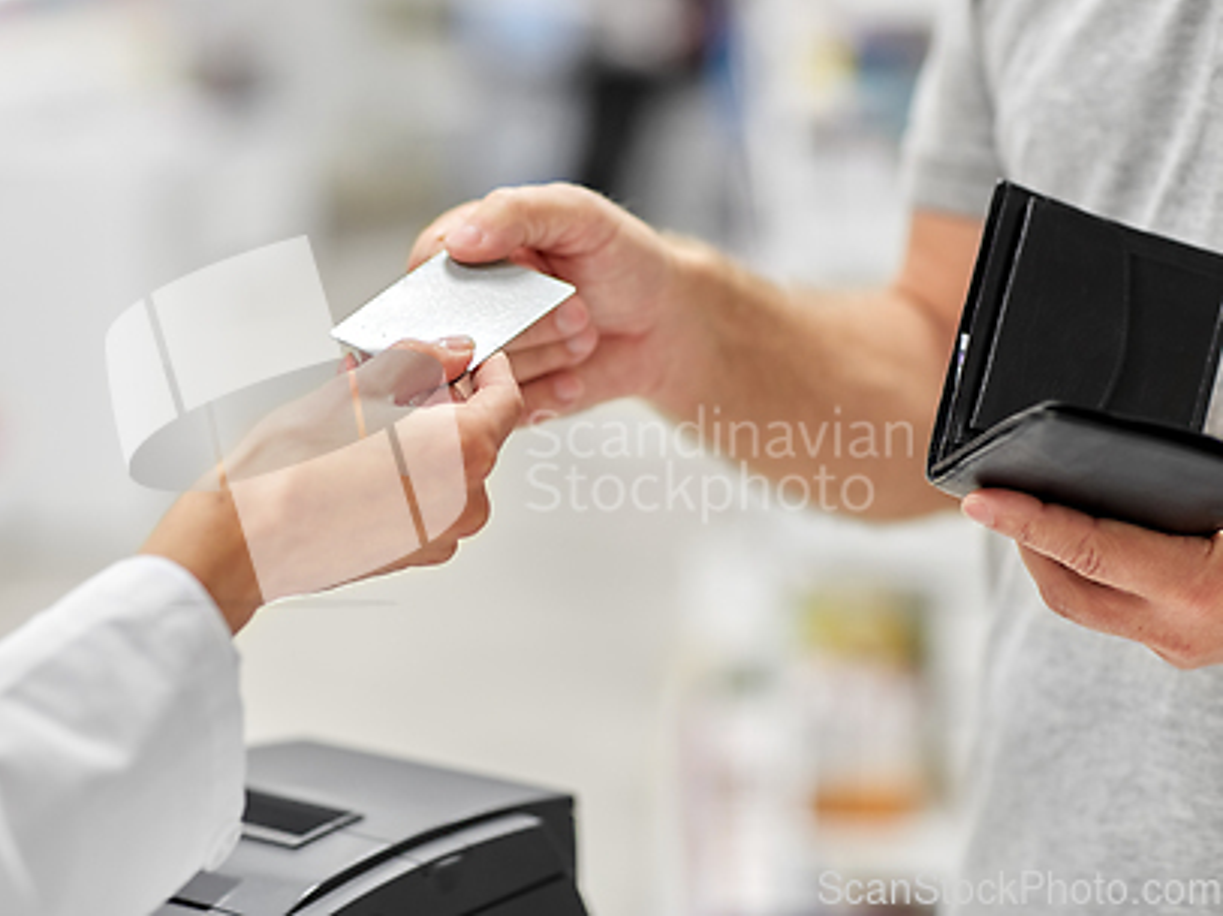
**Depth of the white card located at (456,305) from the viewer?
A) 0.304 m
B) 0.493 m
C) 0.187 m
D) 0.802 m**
D

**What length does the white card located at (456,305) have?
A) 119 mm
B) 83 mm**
B

